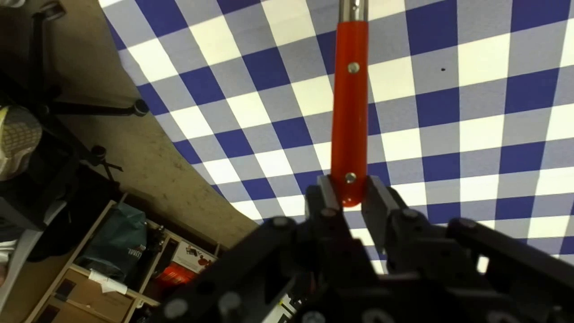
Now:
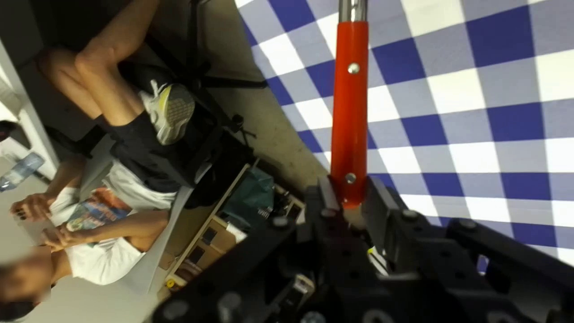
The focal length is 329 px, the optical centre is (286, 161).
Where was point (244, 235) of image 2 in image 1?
[112, 281]
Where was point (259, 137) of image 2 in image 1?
[126, 170]
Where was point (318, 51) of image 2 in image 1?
[191, 58]
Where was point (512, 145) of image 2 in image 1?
hidden
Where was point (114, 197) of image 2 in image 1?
out of view
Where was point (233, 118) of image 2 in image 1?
[93, 149]
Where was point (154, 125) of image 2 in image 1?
out of view
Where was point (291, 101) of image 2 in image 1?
[166, 110]
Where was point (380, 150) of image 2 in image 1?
[256, 154]
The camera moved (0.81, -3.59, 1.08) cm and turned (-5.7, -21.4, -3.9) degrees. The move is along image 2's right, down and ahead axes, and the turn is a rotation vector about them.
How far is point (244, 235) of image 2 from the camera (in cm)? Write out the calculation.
Same point in image 1: (112, 281)
Lens distortion: small
Corrected for the turn = (112, 281) rotated by (5.7, 21.4, 3.9) degrees = (246, 227)
Shift in y = 227 - 235 = -8 px, too small to triangulate
Estimated depth: about 178.9 cm
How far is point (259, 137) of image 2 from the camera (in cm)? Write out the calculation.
Same point in image 1: (126, 170)
Lens distortion: small
Corrected for the turn = (126, 170) rotated by (5.7, 21.4, 3.9) degrees = (260, 132)
Shift in y = 132 - 137 = -5 px, too small to triangulate
Estimated depth: about 191.1 cm
